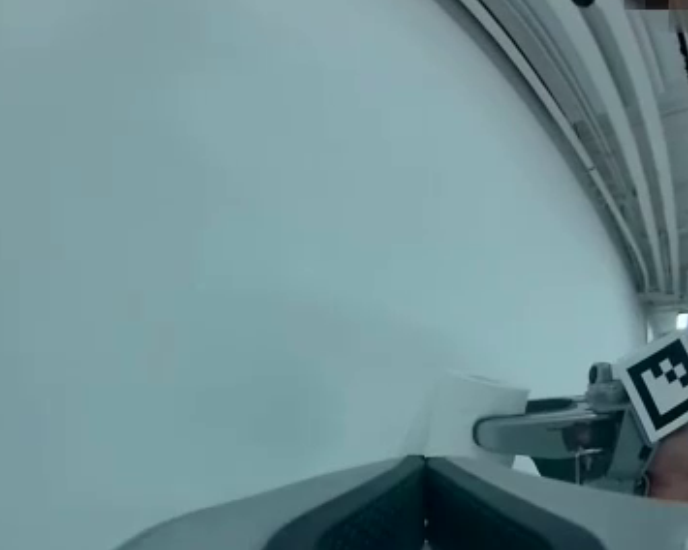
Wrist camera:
> farther from camera: point column 373, row 97 than point column 295, row 84? Answer yes or no.
yes
> farther from camera: point column 613, row 192 than point column 652, row 283? Answer yes or no.
no
> farther from camera: point column 500, row 155 than point column 264, row 425? Answer yes or no.
yes
> How far apart, point to point, are point column 373, row 97 and point column 611, row 213 in inches? Don't use digits.
ninety-two inches
> How much is the distance from point column 264, row 425 to point column 652, row 283 in inches? Don't use digits.
one hundred fifty-two inches
> how far is point column 295, row 84 from point column 613, row 192 in real life
Report lengths in inches. Don't use digits.
eighty-three inches
> How far from the camera would you say point column 611, row 213 is in inches? Don't use digits.
sixty-eight inches
